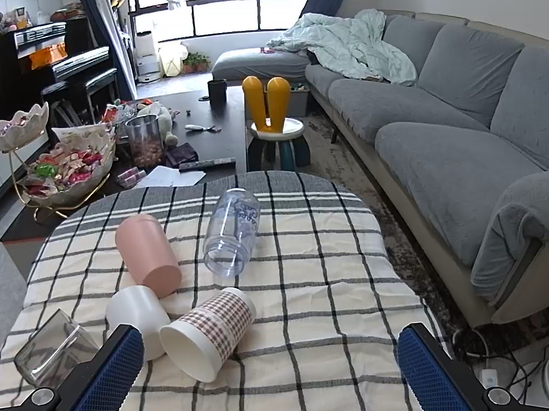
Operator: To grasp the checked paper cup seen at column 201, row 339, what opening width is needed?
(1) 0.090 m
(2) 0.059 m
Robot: (2) 0.059 m
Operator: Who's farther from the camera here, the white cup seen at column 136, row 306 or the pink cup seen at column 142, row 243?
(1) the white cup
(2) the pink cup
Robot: (2) the pink cup
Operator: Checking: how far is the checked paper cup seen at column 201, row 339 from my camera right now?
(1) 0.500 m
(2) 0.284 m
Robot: (2) 0.284 m
